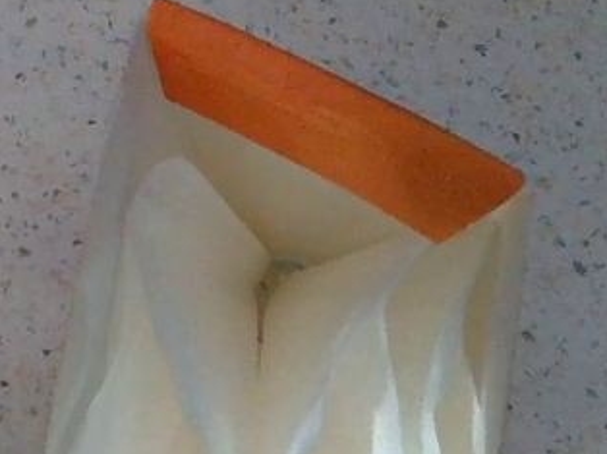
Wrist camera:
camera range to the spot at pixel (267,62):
9.5 cm
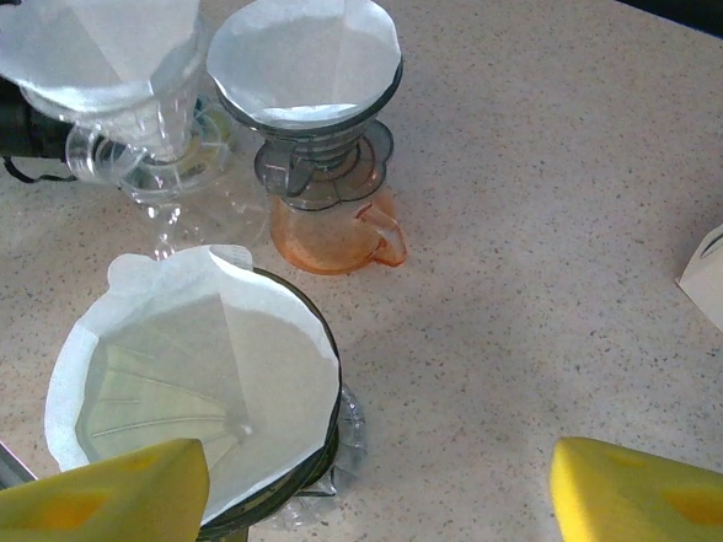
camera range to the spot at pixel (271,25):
28.5 cm
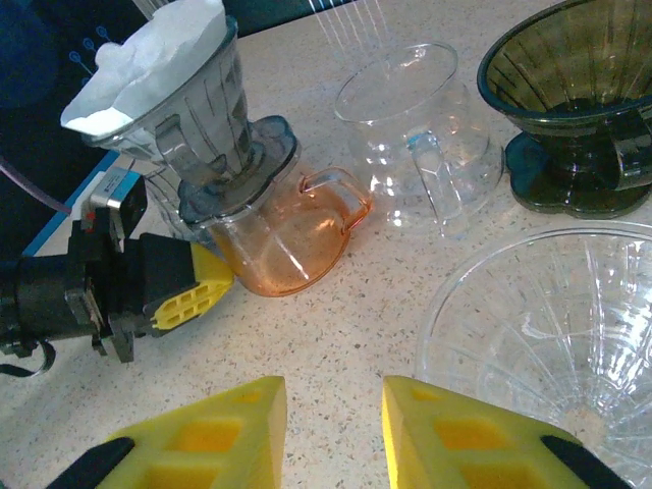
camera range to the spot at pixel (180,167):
21.9 cm
